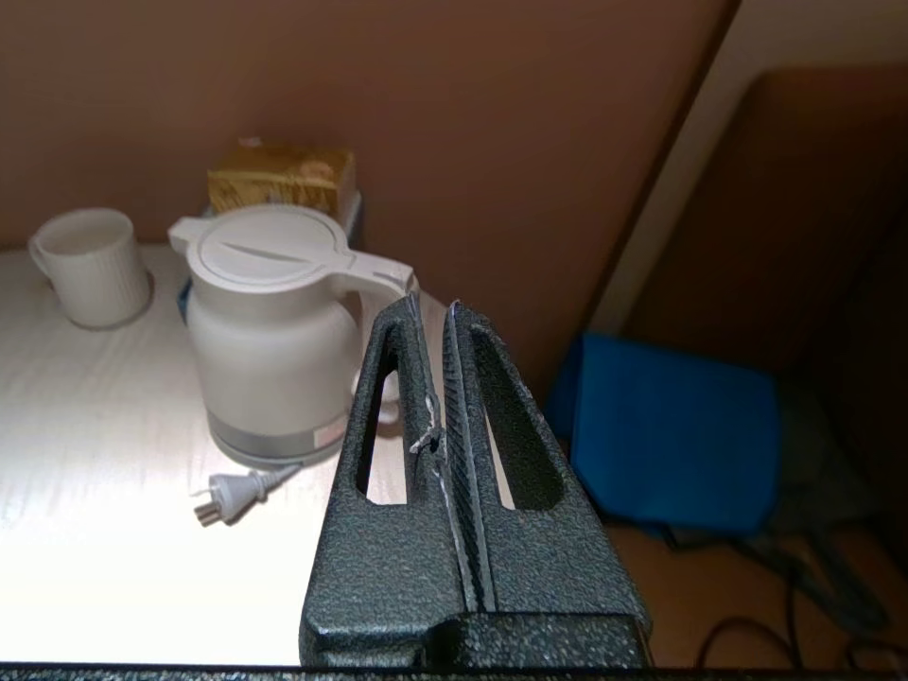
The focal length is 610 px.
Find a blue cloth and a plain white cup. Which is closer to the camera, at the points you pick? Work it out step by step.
Blue cloth: pixel (664, 414), depth ≈ 81.4 cm
Plain white cup: pixel (100, 263), depth ≈ 60.3 cm
Comparison: 60.3 < 81.4
Closer: plain white cup
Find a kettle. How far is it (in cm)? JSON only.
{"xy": [277, 268], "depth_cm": 42.2}
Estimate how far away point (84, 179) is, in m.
0.712
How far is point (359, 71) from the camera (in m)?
0.651
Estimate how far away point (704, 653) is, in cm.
69.9
